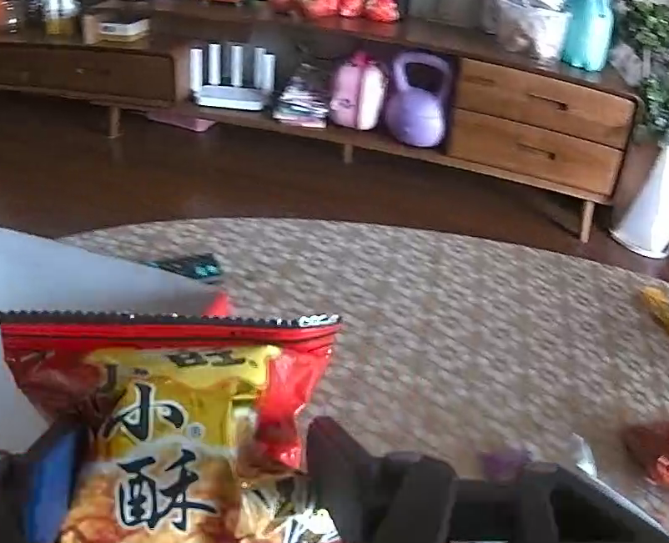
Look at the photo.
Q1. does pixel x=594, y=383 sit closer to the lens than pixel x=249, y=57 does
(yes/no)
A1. yes

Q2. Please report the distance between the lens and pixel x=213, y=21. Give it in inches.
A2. Relative to the camera, pixel x=213, y=21 sits at a depth of 73.0 in.

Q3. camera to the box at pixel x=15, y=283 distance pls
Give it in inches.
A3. Seen from the camera, the box at pixel x=15, y=283 lies at a depth of 18.3 in.

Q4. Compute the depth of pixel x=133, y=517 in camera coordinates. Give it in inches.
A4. From the viewpoint of this photo, pixel x=133, y=517 is 4.8 in away.

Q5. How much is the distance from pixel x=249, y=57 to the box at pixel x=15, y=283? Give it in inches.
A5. The distance separating pixel x=249, y=57 and the box at pixel x=15, y=283 is roughly 63.8 in.

